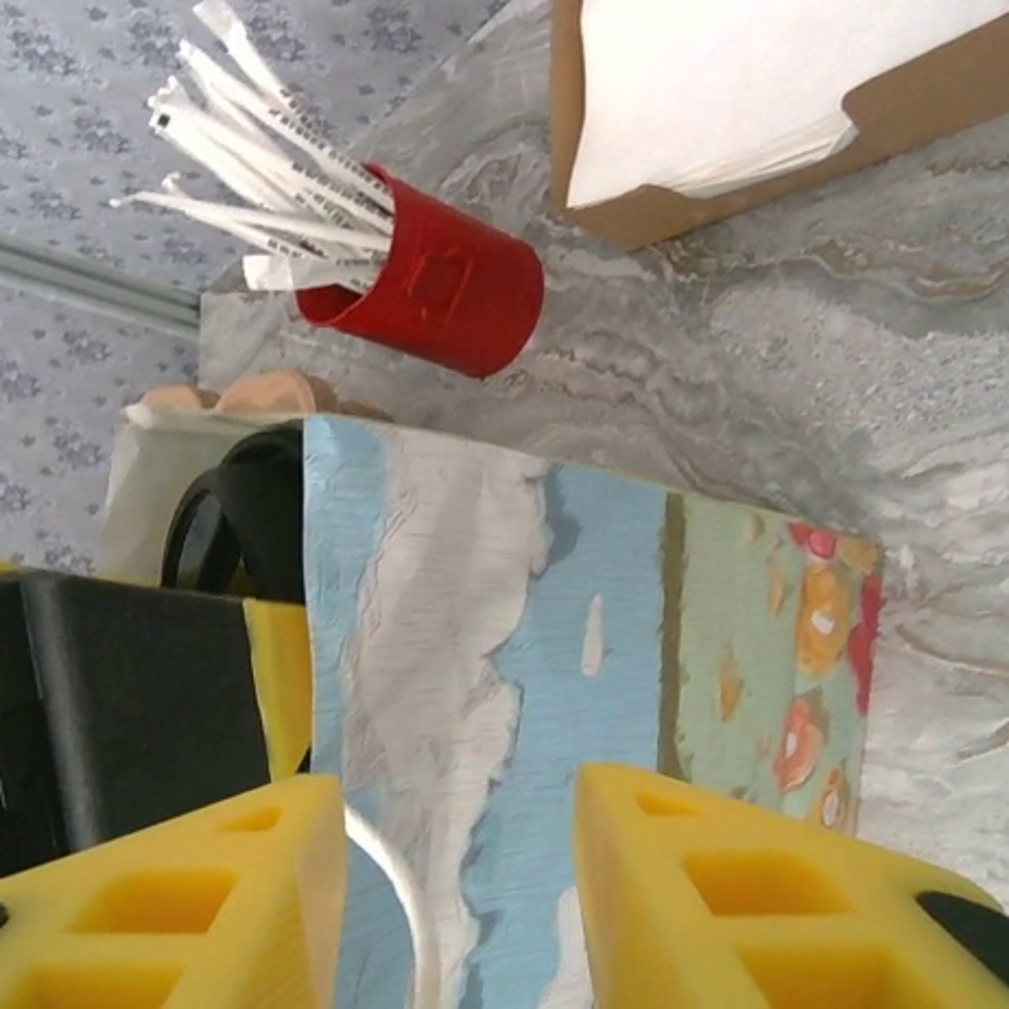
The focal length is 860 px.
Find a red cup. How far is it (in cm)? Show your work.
Pixel: (453, 300)
Opposite edges: (396, 348), (466, 214)
Apparent span = √((466 - 396)² + (348 - 214)²) = 151 px
True span ≈ 8.5 cm
Depth = focal length · true span / apparent span = 860 · 8.5 / 151 = 48.4 cm
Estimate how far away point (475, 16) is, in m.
0.62
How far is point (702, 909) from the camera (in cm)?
6.2
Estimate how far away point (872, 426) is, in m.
0.35
